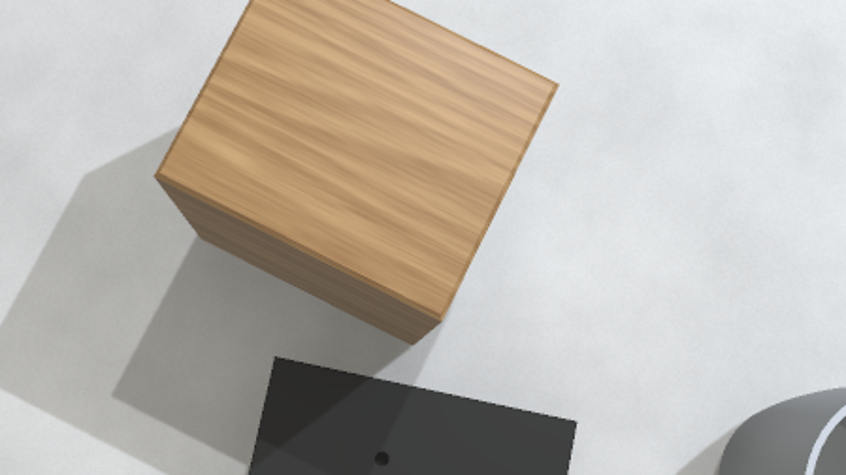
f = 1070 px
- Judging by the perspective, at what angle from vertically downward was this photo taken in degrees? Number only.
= 11
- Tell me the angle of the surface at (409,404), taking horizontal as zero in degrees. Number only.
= 0
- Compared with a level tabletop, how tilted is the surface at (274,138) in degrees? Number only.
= 0
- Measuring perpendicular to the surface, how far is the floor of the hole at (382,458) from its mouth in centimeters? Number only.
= 0.5
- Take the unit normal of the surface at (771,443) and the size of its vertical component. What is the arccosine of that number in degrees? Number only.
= 88
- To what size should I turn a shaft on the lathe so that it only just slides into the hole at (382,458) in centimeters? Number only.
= 0.4
